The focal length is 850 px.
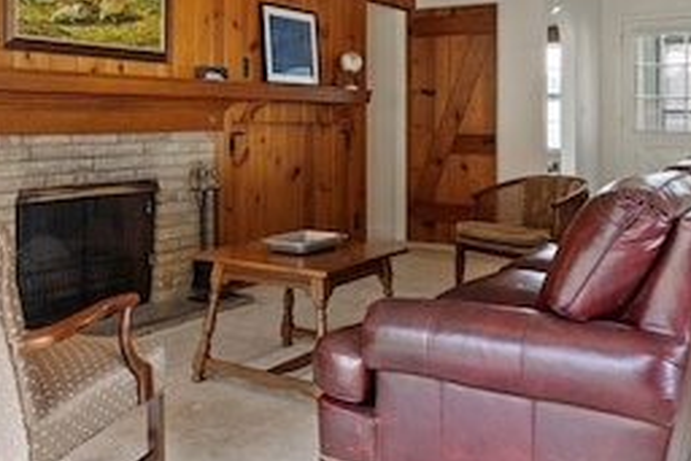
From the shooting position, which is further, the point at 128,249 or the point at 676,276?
the point at 128,249

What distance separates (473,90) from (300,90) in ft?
6.77

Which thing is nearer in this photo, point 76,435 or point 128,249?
point 76,435

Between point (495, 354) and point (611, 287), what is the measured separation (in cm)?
32

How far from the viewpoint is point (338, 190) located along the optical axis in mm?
6364

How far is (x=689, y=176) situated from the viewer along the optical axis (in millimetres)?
2506

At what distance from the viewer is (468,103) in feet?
23.1

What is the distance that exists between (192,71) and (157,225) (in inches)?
35.6

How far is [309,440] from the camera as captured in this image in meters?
3.03

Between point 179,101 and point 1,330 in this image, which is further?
point 179,101

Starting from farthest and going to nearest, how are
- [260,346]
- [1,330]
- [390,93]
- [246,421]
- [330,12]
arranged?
[390,93]
[330,12]
[260,346]
[246,421]
[1,330]

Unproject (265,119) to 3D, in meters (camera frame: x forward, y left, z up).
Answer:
(5.51, 0.52, 0.73)

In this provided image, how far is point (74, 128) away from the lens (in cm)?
408

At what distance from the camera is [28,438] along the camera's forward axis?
1.95 meters

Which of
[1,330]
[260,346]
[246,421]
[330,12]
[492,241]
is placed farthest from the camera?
[330,12]

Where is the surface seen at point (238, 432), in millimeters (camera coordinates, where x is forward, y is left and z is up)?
(3072, 375, -688)

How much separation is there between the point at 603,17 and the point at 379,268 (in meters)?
5.42

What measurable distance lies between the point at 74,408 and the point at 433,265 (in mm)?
4508

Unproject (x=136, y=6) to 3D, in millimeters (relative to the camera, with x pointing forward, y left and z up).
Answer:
(4359, 1110, 1188)

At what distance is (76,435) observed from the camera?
6.98 feet

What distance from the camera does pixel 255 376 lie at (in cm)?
345

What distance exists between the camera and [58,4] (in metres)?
3.91

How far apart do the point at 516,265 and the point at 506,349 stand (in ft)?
4.78
